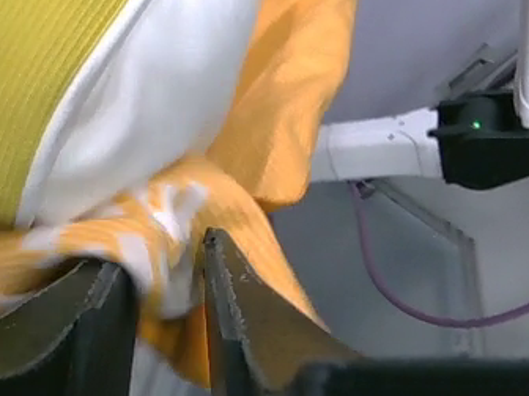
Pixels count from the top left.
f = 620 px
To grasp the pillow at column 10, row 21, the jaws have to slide left.
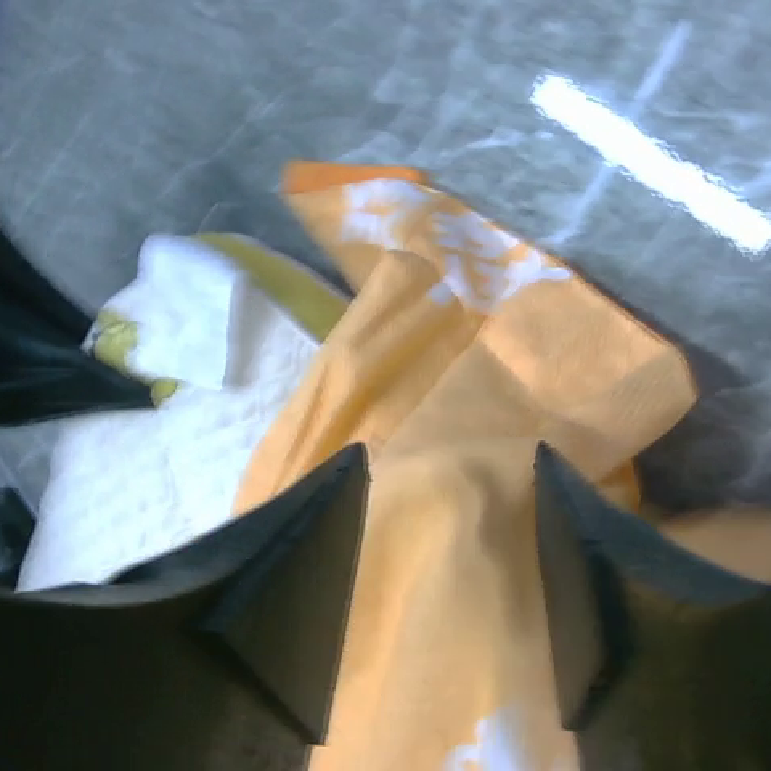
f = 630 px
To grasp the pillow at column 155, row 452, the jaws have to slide left.
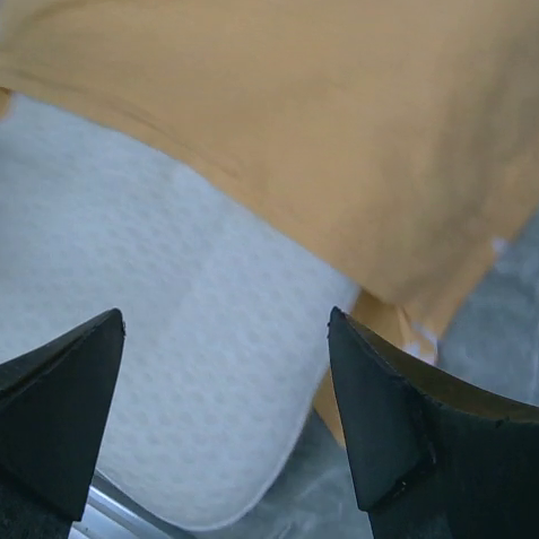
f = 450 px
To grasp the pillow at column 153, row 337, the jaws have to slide left.
